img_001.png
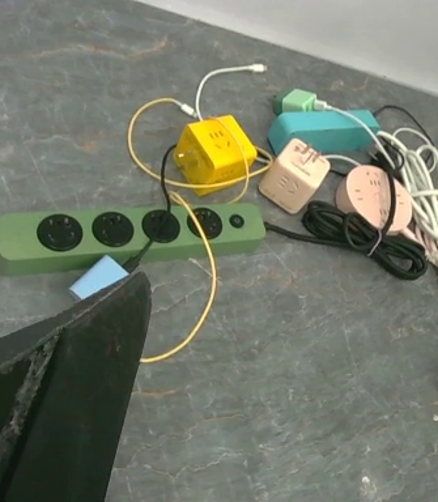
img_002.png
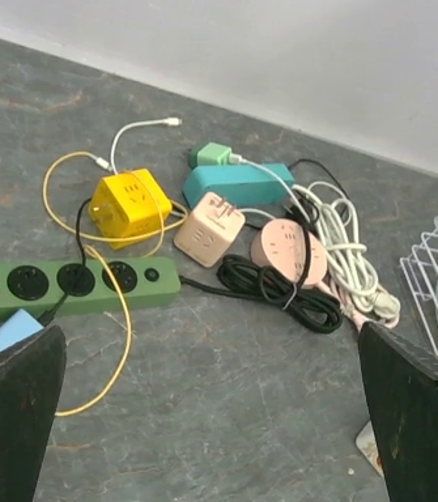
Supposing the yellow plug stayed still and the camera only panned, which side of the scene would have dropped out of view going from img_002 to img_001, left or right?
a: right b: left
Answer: a
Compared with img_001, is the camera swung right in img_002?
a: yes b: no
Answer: a
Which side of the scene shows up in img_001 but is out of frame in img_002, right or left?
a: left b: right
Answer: a
